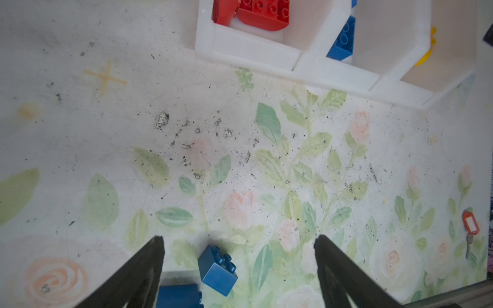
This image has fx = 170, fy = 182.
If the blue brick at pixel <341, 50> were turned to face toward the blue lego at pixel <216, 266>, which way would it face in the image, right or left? Left
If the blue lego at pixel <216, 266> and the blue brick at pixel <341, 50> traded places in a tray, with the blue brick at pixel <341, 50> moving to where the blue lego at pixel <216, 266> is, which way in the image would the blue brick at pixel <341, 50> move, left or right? Left
